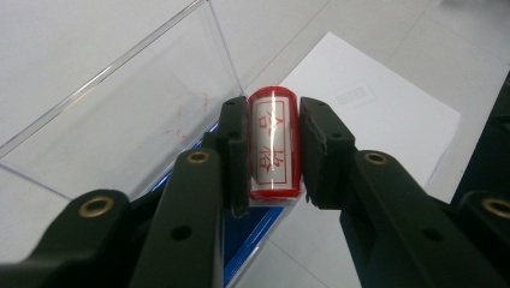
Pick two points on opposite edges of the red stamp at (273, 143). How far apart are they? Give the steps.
Actual size ~ 4.5 cm
Edge pixels: (272, 86), (275, 197)
Size in the image = sqrt((275 - 272)**2 + (197 - 86)**2) = 111 px
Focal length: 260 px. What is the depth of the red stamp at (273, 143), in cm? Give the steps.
Depth = focal length * actual size / size in the image = 260 * 4.5 / 111 = 10.5 cm
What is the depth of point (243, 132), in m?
0.088
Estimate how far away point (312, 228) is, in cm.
20.1
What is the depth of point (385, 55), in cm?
27.0
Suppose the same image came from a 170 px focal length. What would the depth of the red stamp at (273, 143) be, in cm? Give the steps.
Depth = focal length * actual size / size in the image = 170 * 4.5 / 111 = 6.9 cm
